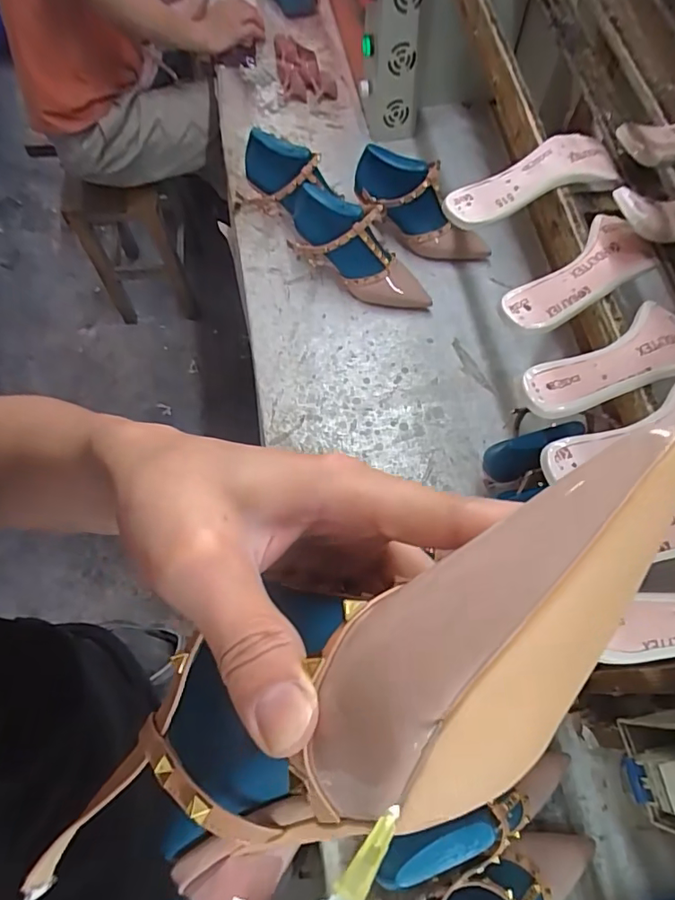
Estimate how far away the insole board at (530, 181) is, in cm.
52.0
